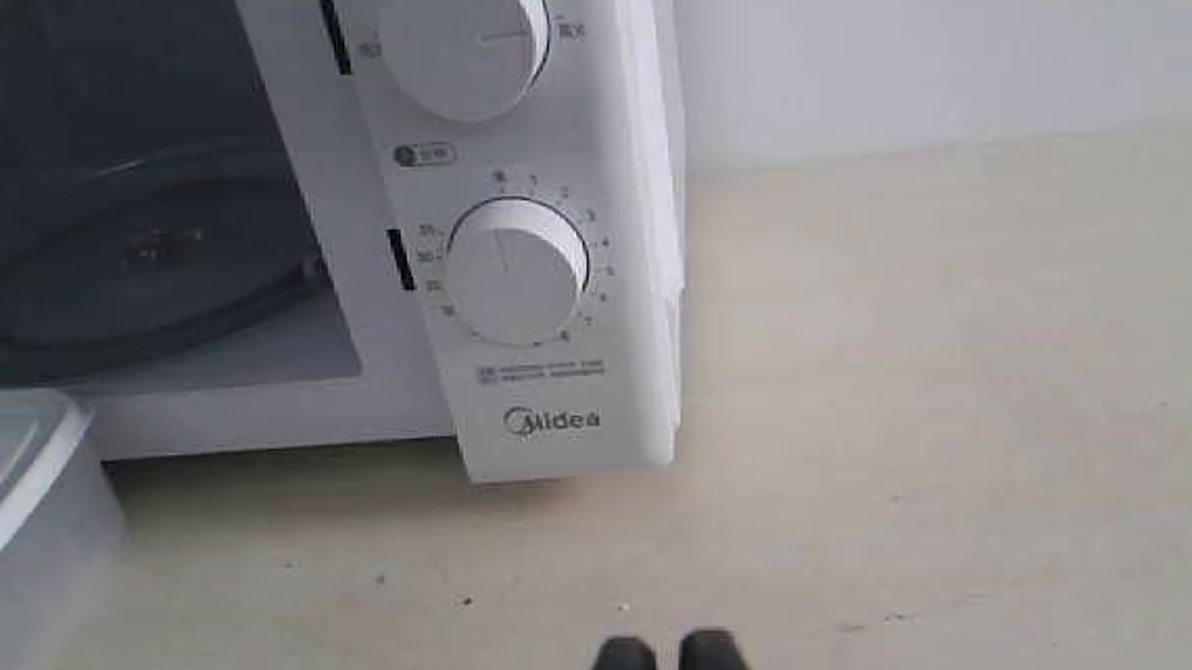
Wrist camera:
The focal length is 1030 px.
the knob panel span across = 0.044 m
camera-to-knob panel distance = 0.329 m
